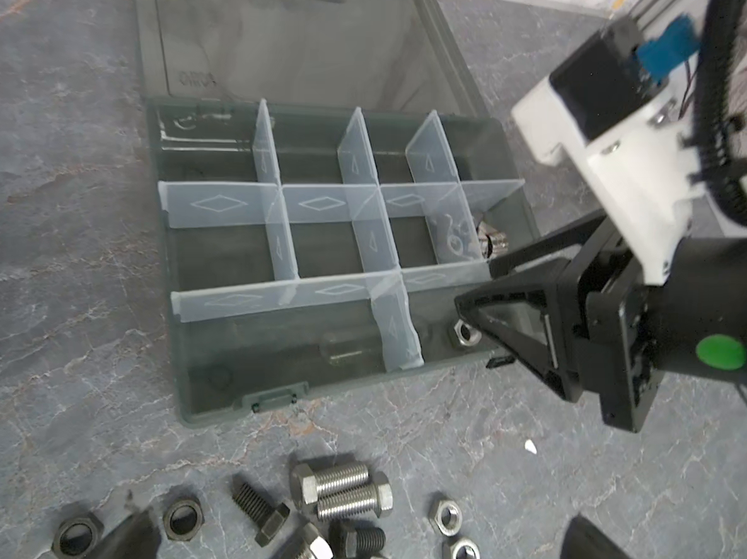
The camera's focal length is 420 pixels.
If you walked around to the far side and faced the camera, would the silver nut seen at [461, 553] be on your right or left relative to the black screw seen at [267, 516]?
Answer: left
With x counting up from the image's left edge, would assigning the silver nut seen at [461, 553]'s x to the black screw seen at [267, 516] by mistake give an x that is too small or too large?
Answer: too large
